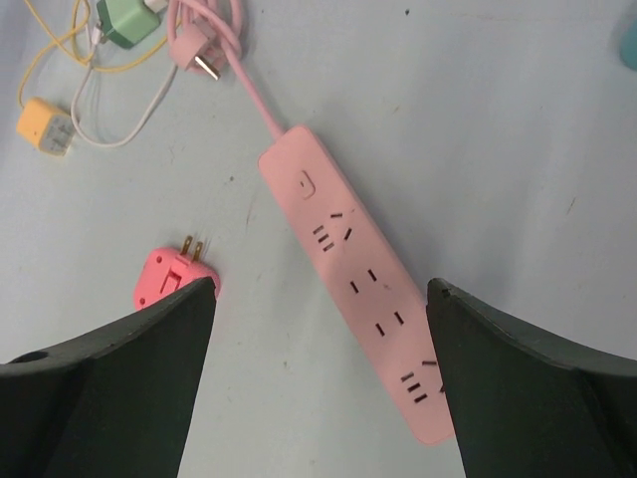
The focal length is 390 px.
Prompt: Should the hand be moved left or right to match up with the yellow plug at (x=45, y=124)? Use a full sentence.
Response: The yellow plug at (x=45, y=124) is positioned to the gripper's left.

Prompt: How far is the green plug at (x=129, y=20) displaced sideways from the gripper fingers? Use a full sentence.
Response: The off-center distance of the green plug at (x=129, y=20) from the gripper centerline is 6.6 inches left.

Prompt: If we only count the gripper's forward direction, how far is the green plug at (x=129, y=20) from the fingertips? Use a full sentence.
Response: The fingertips would draw level with the green plug at (x=129, y=20) after a forward move of 11.0 inches.

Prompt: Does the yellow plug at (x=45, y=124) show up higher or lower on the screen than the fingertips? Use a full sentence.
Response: In the shot, the yellow plug at (x=45, y=124) appears higher than the fingertips.

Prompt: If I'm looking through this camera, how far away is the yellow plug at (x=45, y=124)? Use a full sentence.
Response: From the lens, the yellow plug at (x=45, y=124) is about 14.1 inches away.

